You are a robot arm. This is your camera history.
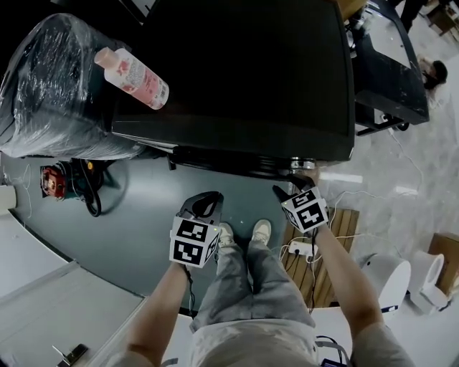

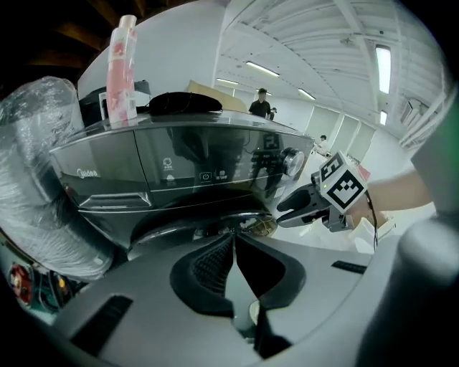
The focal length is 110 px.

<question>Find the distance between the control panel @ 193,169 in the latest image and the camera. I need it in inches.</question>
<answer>around 5.8 in</answer>
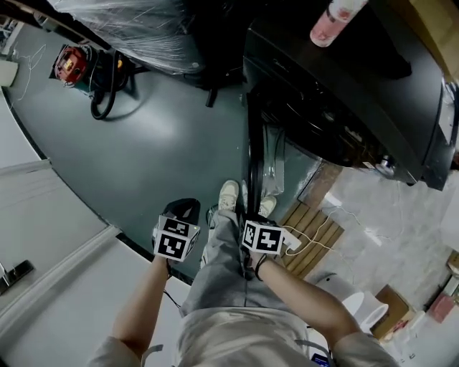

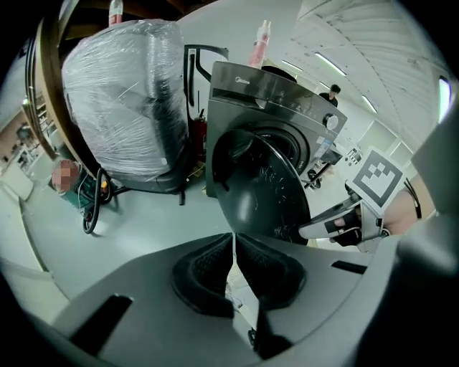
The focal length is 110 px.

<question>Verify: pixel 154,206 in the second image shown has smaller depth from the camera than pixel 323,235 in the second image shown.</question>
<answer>yep</answer>
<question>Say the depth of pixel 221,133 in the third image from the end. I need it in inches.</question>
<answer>around 5.3 in</answer>
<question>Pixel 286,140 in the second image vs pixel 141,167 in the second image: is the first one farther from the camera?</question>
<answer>yep</answer>
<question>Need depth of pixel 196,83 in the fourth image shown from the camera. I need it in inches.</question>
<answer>around 32.4 in</answer>
